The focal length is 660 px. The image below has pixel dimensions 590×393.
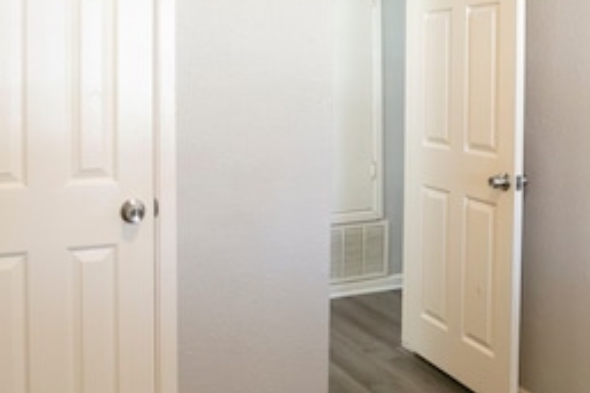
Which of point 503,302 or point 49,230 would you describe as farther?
point 503,302

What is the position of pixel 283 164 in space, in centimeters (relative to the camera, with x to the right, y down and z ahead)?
(-4, -12, 220)

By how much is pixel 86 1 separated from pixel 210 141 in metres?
0.56

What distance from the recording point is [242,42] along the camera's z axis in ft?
6.80

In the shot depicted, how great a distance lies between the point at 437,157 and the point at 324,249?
0.92 meters

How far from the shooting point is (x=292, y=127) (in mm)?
2190

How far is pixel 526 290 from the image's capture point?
9.10 ft

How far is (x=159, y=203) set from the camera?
2.05 m

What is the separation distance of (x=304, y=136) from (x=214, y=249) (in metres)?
0.47

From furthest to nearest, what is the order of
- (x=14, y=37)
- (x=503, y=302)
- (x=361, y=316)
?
(x=361, y=316) > (x=503, y=302) > (x=14, y=37)

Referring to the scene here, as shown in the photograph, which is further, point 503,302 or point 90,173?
point 503,302

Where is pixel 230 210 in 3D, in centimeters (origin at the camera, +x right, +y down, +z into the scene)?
(-20, 3, 216)

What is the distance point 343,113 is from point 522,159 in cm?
186

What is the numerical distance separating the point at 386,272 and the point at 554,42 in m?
2.35

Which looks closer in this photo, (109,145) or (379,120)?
(109,145)

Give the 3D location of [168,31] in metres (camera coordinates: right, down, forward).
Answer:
(-0.38, -0.51, 1.96)

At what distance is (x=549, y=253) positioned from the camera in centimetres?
264

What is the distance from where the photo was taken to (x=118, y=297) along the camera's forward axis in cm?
207

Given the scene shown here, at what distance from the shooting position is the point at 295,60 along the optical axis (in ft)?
7.06

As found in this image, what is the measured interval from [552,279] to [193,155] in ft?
4.98

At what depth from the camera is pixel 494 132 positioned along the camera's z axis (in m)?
2.61

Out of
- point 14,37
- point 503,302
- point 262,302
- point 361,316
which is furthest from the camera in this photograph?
point 361,316

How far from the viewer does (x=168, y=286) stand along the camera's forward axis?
210 cm
